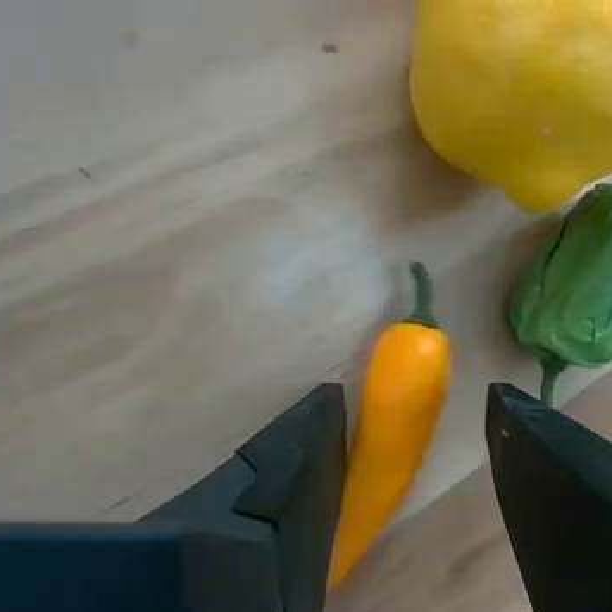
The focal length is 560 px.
Nudge the large yellow lemon at (557, 78) a little leftward in the picture: are the slim orange chili at (388, 433) and the large yellow lemon at (557, 78) then closer together or further apart? -> Closer together.
If the small green pepper at (587, 285) were knocked directly away from the slim orange chili at (388, 433), would it slide toward the right or left edge of the picture? -> Right.
With the gripper at the image centre, which of its sides is more likely to bump the small green pepper at (587, 285), left or right? -> Right.
Scanning this photo from top to bottom, which do you reach first, the slim orange chili at (388, 433) or the small green pepper at (587, 285)? -> The small green pepper.
